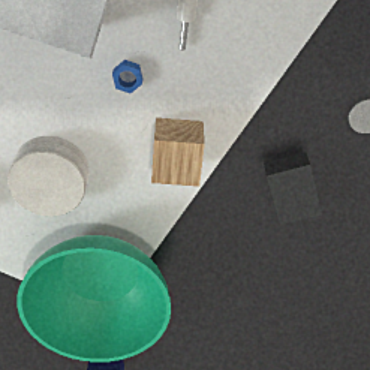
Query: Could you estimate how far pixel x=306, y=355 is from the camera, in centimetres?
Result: Its depth is about 52.1 centimetres.
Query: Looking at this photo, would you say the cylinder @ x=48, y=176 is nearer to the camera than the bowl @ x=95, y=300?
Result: Yes.
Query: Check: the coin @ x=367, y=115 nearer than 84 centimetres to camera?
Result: Yes.
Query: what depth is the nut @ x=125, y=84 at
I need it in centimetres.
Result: 39.1 centimetres.
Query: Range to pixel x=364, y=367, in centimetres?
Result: Pixel x=364, y=367 sits about 52.9 centimetres away.
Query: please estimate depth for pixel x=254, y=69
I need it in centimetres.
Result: I'd estimate 39.1 centimetres.
